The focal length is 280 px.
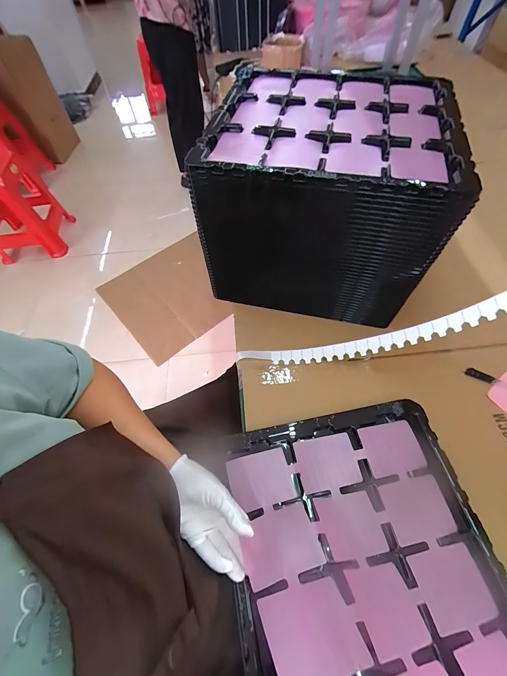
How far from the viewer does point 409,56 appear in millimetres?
1107

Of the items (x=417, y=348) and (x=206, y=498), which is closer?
(x=206, y=498)

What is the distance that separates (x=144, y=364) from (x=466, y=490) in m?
1.312

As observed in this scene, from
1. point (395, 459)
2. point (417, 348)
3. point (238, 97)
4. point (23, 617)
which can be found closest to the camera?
point (23, 617)

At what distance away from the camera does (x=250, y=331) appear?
1.976 feet

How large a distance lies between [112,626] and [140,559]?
4.5 cm

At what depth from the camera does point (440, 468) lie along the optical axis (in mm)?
412

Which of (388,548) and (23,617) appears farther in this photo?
(388,548)

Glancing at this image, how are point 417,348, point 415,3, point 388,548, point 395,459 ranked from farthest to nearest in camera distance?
point 415,3 → point 417,348 → point 395,459 → point 388,548

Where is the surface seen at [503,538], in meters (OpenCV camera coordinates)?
(0.337, 0.270, 0.373)

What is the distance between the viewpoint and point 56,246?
161.6 cm

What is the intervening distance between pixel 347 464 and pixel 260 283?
1.196 feet

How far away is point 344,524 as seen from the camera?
37.5cm

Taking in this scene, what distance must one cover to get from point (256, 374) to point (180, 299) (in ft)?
3.859

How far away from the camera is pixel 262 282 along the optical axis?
57.0cm

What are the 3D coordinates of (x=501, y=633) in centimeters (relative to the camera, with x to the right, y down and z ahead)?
(28.6, 34.1, 31.9)

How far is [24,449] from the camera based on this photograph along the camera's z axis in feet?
0.703

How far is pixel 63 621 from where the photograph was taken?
0.657ft

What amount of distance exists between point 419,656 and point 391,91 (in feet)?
2.531

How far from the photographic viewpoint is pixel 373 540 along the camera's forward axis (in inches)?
14.41

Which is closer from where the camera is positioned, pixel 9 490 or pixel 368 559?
pixel 9 490

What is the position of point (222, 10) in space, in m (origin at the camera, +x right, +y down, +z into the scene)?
(-0.151, -1.590, 1.345)
